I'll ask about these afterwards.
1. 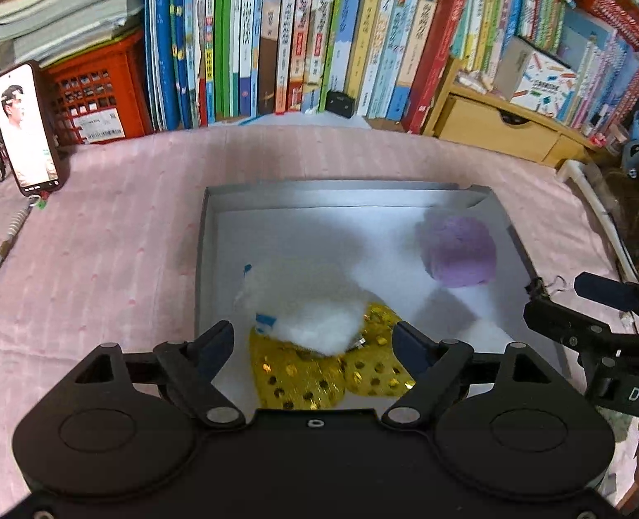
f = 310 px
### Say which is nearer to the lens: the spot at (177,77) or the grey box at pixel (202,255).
The grey box at pixel (202,255)

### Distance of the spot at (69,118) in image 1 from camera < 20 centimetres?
No

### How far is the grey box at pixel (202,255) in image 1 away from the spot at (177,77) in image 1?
23.3 centimetres

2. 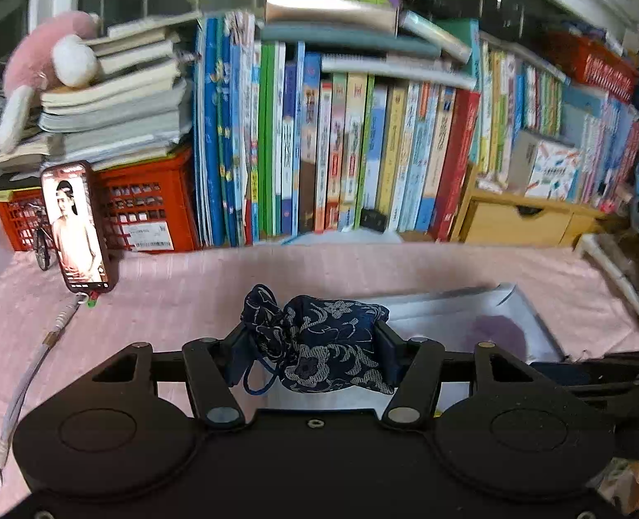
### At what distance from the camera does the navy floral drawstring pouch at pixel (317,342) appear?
12.9 centimetres

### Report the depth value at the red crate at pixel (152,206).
33.9 centimetres

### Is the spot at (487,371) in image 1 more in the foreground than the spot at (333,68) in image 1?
Yes

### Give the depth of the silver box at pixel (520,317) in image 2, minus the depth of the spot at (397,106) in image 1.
-9.0 centimetres

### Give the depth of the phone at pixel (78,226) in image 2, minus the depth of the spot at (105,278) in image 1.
5.9 centimetres

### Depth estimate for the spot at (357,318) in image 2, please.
13.8 centimetres

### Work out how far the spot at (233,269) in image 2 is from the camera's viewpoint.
36.7 centimetres

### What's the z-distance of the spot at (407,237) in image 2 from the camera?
46.1 centimetres

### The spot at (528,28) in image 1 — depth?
28.6 centimetres

